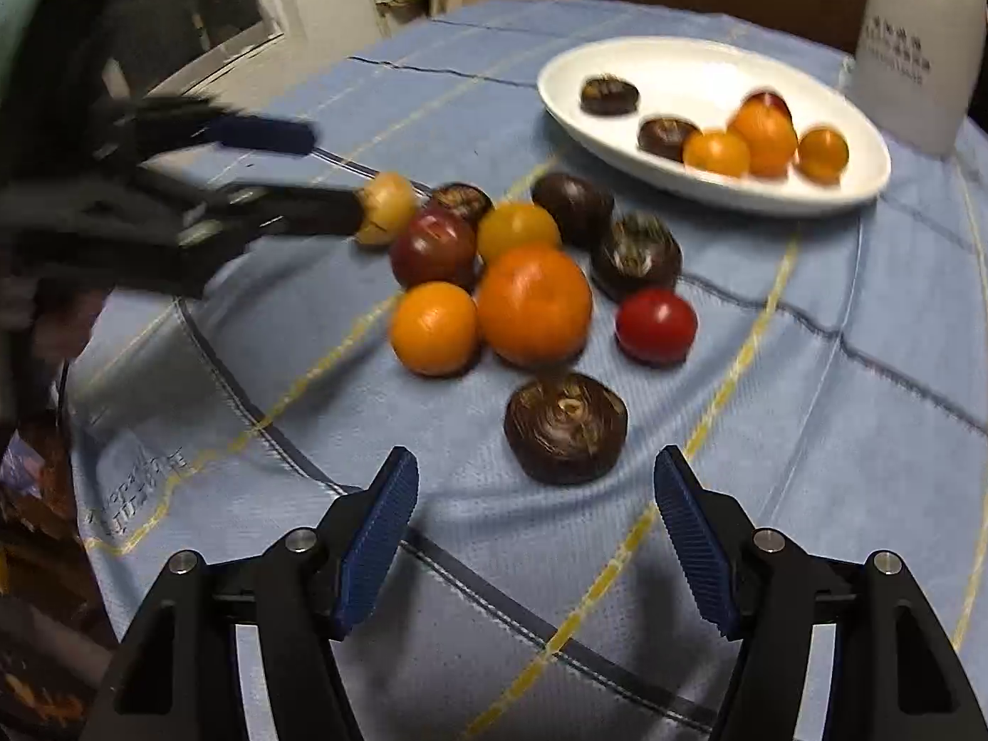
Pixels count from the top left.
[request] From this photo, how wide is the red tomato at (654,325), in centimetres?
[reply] Looks like 3.2 centimetres.
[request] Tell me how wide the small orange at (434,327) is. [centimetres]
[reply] Somewhere near 3.5 centimetres.
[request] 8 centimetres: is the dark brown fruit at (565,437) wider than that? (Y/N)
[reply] N
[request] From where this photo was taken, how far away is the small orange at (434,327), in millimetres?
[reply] It's 159 millimetres away.
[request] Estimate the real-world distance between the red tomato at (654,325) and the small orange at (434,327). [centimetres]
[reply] They're about 8.1 centimetres apart.
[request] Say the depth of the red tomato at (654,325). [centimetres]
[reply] That's 15.9 centimetres.
